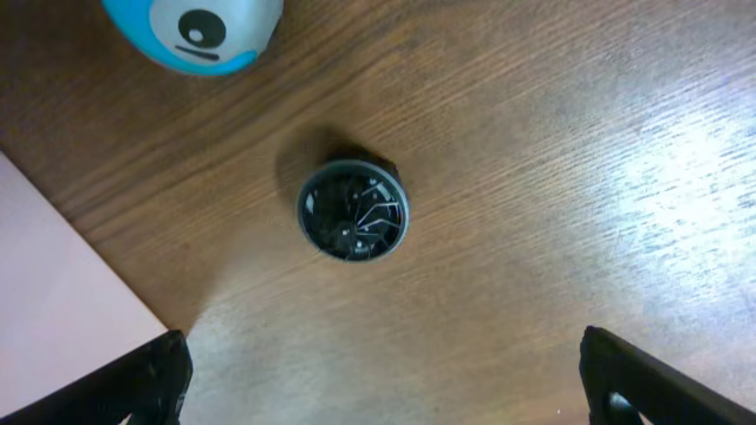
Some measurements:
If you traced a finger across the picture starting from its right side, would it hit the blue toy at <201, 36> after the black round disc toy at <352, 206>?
Yes
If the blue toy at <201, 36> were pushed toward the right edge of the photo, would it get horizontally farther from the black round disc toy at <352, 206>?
No
